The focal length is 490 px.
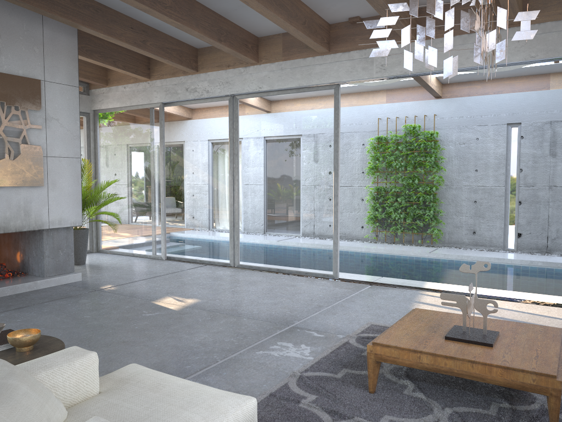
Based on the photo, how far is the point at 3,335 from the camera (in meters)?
2.97

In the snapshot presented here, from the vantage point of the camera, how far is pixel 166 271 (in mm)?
7491

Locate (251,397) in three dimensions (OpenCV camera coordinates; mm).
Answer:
(-154, 975, 2547)

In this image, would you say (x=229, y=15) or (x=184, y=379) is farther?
(x=229, y=15)

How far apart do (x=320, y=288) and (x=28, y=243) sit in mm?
4009

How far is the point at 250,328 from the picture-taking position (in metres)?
4.64

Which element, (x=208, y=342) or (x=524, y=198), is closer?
(x=208, y=342)

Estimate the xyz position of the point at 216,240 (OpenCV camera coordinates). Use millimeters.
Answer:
(-1066, 495, 8048)

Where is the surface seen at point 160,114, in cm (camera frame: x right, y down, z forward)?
(-208, -168, 842)

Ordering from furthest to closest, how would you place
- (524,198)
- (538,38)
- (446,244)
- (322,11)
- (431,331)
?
(446,244) > (524,198) > (322,11) > (538,38) > (431,331)

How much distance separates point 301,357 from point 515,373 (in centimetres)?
165

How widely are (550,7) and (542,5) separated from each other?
85mm

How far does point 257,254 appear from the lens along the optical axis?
763 centimetres

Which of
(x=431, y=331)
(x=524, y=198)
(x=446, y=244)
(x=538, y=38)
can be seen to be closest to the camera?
(x=431, y=331)

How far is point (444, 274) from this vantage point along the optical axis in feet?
24.9

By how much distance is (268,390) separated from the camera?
3256 mm

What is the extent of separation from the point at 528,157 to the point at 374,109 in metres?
3.30

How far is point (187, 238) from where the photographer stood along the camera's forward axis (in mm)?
8375

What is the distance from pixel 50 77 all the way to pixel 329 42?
3.69 meters

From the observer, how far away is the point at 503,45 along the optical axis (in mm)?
2371

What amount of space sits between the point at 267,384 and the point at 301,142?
4357mm

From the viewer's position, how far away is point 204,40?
250 inches

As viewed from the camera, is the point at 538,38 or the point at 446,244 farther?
the point at 446,244
